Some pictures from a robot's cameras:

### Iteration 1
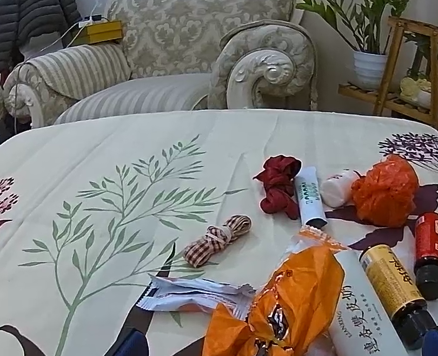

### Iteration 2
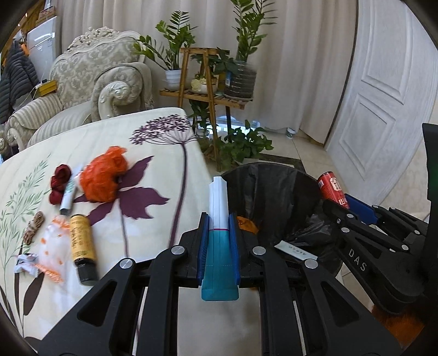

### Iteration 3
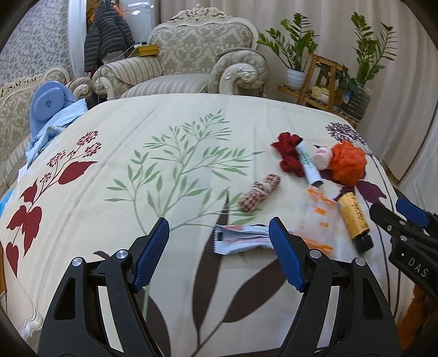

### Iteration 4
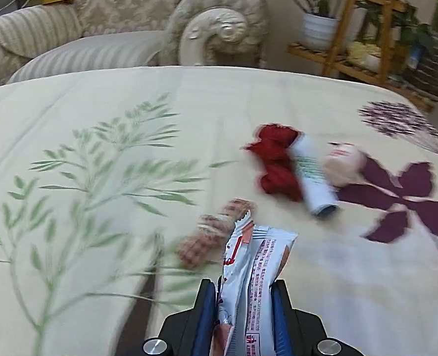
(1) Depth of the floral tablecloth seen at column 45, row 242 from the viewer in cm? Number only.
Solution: 17.4
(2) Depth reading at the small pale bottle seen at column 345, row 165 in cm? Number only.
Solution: 20.9
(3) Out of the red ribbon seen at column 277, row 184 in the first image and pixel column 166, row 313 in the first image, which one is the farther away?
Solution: red ribbon seen at column 277, row 184 in the first image
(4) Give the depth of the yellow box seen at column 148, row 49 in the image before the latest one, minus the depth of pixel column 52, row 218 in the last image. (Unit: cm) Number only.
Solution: 96.6
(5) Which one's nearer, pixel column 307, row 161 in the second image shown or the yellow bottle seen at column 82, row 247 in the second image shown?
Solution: yellow bottle seen at column 82, row 247 in the second image shown
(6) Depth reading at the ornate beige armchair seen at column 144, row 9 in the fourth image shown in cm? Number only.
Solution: 135.8
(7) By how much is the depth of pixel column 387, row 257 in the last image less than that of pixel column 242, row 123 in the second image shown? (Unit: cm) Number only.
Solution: 144.4
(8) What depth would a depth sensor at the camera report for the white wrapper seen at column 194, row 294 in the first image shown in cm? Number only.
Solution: 18.9
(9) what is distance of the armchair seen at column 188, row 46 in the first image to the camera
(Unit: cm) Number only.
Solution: 159.9
